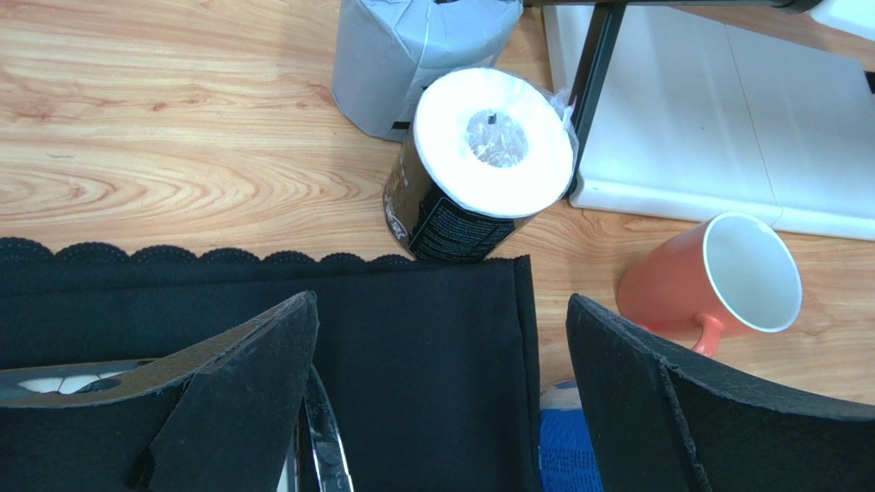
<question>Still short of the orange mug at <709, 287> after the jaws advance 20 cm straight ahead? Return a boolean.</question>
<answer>false</answer>
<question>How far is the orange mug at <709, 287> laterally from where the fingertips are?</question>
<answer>16.9 cm to the right</answer>
